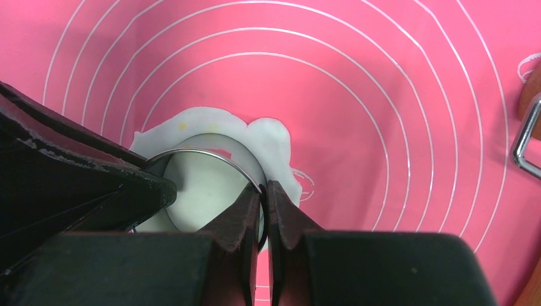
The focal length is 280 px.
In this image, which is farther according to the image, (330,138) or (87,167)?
(330,138)

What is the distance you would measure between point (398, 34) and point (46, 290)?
14.8 centimetres

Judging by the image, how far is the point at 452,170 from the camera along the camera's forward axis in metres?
0.146

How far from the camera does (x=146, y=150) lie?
157 millimetres

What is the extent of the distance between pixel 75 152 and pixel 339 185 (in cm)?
12.3

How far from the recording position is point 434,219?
15.6 cm

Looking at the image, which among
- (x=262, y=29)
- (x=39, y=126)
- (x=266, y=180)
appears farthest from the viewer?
(x=266, y=180)

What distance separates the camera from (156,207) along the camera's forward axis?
13.8 cm

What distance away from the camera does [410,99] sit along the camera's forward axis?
137 millimetres

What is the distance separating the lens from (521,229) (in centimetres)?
15.2

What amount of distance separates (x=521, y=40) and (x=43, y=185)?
0.199 metres

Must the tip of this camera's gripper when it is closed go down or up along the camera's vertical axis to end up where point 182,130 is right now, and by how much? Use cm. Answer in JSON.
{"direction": "up", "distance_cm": 3.0}

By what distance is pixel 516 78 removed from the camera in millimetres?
129

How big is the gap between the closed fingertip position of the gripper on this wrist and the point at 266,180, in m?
0.009

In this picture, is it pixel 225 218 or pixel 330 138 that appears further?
pixel 330 138

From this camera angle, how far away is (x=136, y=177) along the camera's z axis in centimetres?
11.7

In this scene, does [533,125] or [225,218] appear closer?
[225,218]

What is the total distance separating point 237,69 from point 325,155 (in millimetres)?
65

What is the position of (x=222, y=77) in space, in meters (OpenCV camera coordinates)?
(-0.024, -0.039, 0.142)

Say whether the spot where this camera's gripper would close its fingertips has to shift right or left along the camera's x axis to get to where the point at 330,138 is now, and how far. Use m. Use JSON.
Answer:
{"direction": "right", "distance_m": 0.036}

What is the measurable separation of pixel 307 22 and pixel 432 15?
57mm

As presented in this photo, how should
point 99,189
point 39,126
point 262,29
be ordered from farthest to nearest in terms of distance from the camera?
point 262,29, point 99,189, point 39,126

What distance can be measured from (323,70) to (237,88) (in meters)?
0.044

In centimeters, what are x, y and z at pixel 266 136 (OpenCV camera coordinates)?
(-0.1, -0.9, 14.9)

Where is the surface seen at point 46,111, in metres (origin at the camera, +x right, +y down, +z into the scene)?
(-0.083, -0.015, 0.102)

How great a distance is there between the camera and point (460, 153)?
0.143m

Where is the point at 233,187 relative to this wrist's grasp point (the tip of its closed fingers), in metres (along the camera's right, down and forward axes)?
(-0.017, 0.002, 0.008)
